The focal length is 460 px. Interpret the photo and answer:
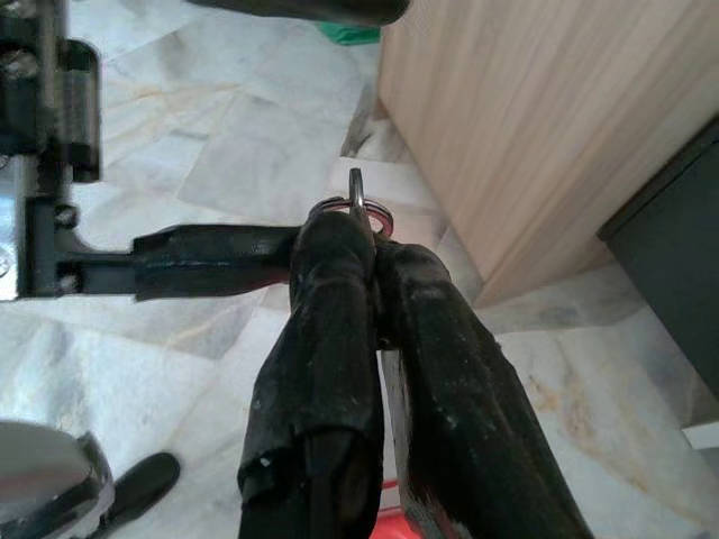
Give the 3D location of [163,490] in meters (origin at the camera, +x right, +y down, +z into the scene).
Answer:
(-0.296, 0.368, 0.716)

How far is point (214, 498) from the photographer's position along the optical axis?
0.719 metres

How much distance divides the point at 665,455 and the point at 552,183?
597 mm

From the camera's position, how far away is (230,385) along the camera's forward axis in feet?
2.666

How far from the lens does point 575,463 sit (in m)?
0.796

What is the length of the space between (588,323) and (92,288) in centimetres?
98.7

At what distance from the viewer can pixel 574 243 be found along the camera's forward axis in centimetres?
77.3

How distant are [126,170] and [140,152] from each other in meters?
0.059

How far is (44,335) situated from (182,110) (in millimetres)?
614

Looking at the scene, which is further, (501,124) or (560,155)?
(501,124)

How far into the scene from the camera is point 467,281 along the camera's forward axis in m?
0.943

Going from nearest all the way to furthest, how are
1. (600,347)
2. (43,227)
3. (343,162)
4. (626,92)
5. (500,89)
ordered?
1. (43,227)
2. (626,92)
3. (500,89)
4. (600,347)
5. (343,162)

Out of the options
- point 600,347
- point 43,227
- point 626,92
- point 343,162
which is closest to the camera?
point 43,227

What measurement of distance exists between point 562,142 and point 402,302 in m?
0.570

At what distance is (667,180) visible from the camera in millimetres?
617

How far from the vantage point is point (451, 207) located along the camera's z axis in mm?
897

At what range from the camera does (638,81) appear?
0.449 m

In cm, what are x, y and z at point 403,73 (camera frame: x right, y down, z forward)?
(10.8, -37.6, 91.7)

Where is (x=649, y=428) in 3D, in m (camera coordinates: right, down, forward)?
(0.562, 0.318, 0.833)

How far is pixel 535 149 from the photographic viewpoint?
61.0 centimetres

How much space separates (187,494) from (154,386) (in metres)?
0.193

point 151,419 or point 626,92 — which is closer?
point 626,92

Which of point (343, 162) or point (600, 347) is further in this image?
point (343, 162)
